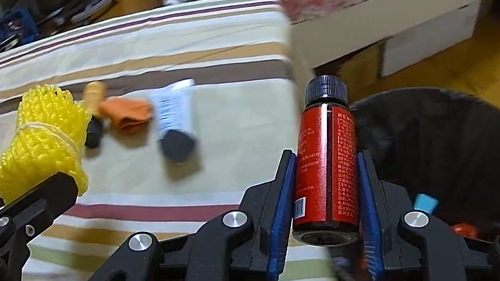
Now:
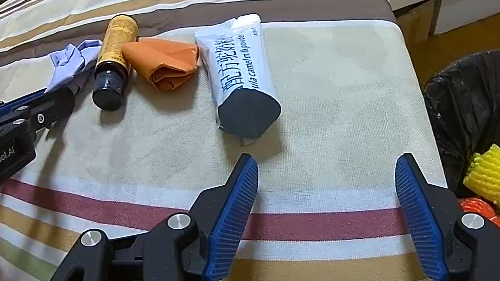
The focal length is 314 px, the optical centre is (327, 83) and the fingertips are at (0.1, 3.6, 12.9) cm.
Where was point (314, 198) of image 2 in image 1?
[217, 196]
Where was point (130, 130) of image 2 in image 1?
[107, 160]
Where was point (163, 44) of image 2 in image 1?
[126, 102]
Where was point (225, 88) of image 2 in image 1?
[161, 130]
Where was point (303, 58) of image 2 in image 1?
[219, 109]
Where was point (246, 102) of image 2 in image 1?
[173, 138]
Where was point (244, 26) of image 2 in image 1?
[181, 88]
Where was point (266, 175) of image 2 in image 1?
[188, 184]
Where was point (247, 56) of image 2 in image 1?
[177, 110]
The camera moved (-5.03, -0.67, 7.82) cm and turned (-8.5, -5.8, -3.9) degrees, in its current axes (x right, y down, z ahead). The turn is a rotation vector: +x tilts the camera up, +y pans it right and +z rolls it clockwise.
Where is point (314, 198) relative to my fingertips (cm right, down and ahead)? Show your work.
Same point in image 1: (217, 196)
Lens distortion: too large to triangulate
Depth ≈ 12.4 cm
Right of the camera ≈ -0.5 cm
Down from the camera ≈ 4.8 cm
From the fingertips = (right, down, depth) - fingertips = (-0.5, 4.8, 12.4) - (0.1, 3.6, 12.9) = (-0.6, 1.2, -0.5) cm
Would the fingertips close on that exact spot? yes
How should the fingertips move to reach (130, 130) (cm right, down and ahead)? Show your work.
Same point in image 1: (107, 160)
Lens distortion: too large to triangulate
Depth ≈ 14.4 cm
Right of the camera ≈ -10.6 cm
Down from the camera ≈ 2.5 cm
From the fingertips = (right, down, depth) - fingertips = (-10.6, 2.5, 14.4) - (0.1, 3.6, 12.9) = (-10.7, -1.1, 1.5) cm
Would the fingertips close on that exact spot? no
